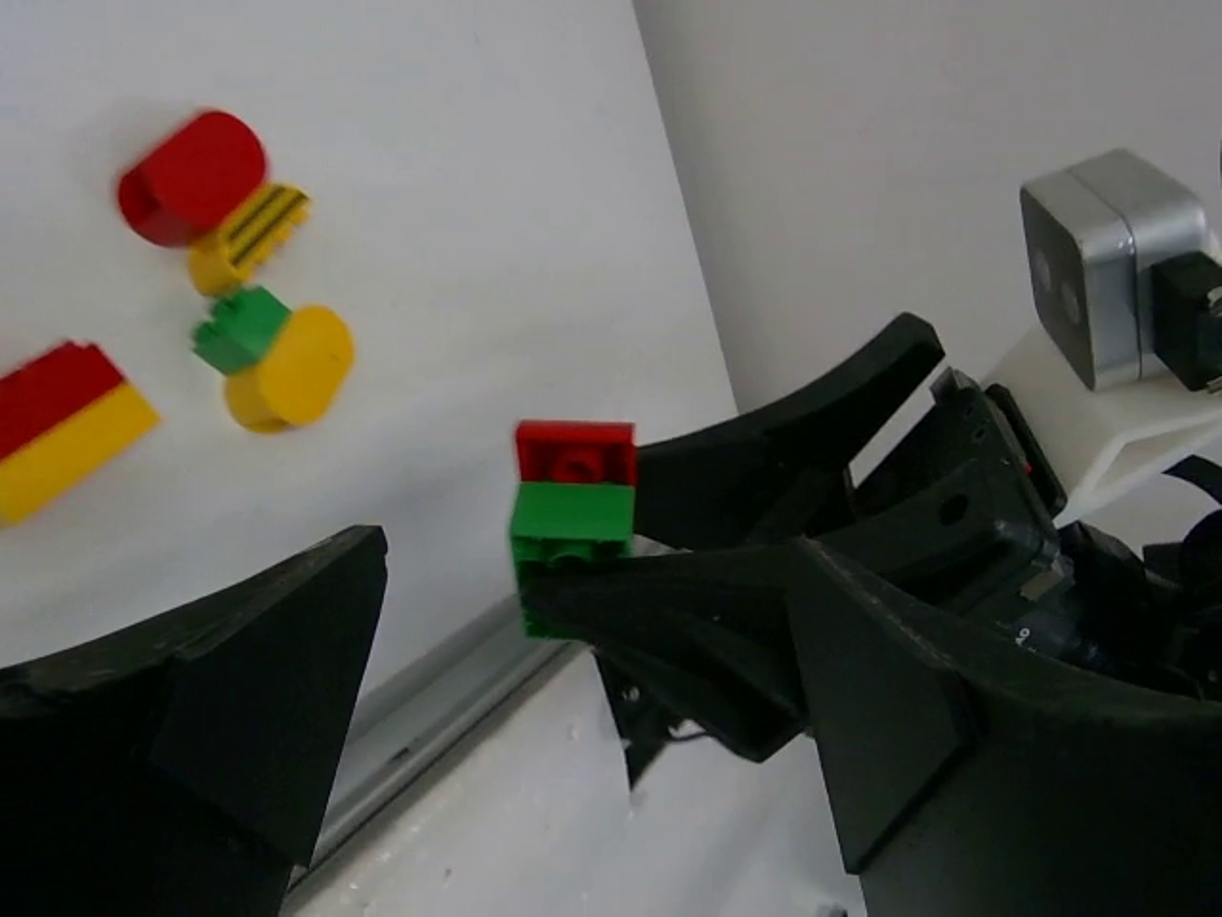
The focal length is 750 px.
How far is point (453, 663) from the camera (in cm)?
45.7
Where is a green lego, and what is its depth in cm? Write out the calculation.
Position in the image: (249, 319)
Opposite edges: (212, 366), (265, 291)
Size in pixels = √((265 - 212)² + (366 - 291)²) = 92 px
Actual size ≈ 4.2 cm
Depth = focal length × actual size / size in pixels = 750 × 4.2 / 92 = 34.2 cm
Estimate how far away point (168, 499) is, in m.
0.322
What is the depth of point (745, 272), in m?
0.800
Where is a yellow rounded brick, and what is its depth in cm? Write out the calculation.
Position in the image: (291, 386)
Opposite edges: (244, 425), (346, 327)
Size in pixels = √((346 - 244)² + (425 - 327)²) = 141 px
Actual size ≈ 6.7 cm
Depth = focal length × actual size / size in pixels = 750 × 6.7 / 141 = 35.6 cm
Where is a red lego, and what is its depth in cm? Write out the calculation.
Position in the image: (558, 449)
Opposite edges: (517, 451), (634, 454)
Size in pixels = √((634 - 517)² + (454 - 451)²) = 117 px
Actual size ≈ 3.1 cm
Depth = focal length × actual size / size in pixels = 750 × 3.1 / 117 = 19.9 cm
